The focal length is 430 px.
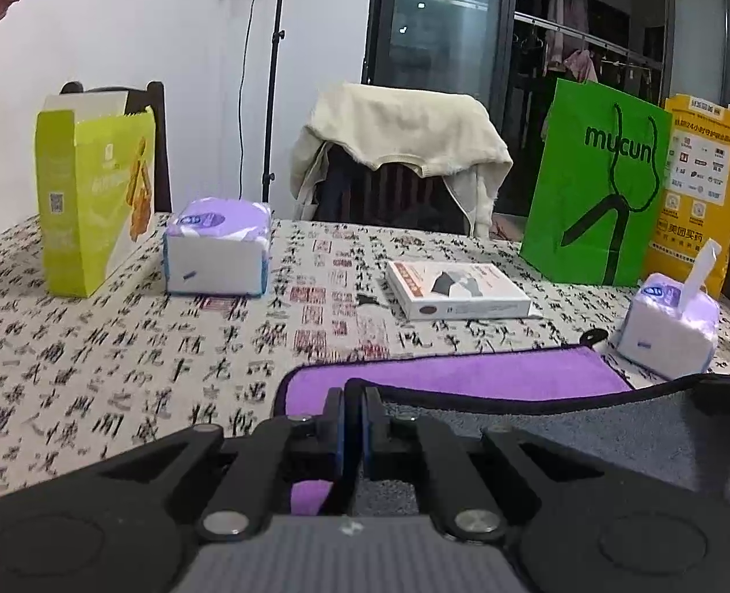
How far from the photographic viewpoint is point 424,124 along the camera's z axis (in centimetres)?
125.6

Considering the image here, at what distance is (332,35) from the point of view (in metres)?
1.552

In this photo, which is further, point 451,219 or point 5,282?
point 451,219

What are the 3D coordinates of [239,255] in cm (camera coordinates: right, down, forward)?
(-11.4, -3.7, 38.1)

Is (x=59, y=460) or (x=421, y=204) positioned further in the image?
(x=421, y=204)

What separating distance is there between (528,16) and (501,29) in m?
0.907

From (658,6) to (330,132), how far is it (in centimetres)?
340.9

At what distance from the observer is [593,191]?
49.3 cm

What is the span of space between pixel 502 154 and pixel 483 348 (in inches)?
42.96

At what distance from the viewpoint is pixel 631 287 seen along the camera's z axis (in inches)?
22.10

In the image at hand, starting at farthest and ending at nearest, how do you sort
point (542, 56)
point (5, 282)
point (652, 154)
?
point (542, 56), point (652, 154), point (5, 282)

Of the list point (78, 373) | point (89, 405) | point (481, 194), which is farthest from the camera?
point (481, 194)

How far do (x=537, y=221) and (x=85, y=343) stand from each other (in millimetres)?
565

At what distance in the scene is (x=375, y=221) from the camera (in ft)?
4.524

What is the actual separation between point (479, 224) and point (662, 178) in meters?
0.903

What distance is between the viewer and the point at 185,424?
0.793ft

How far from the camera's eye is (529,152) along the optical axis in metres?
3.017

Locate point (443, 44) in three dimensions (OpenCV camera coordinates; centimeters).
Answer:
(38.0, -120.0, 177.6)

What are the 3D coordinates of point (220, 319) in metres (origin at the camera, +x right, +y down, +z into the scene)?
(-0.127, 0.020, 0.362)

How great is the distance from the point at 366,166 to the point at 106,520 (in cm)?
131.1

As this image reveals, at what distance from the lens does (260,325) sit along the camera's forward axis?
360 millimetres

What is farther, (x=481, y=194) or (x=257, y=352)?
(x=481, y=194)

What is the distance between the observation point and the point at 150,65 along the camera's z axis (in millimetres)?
915
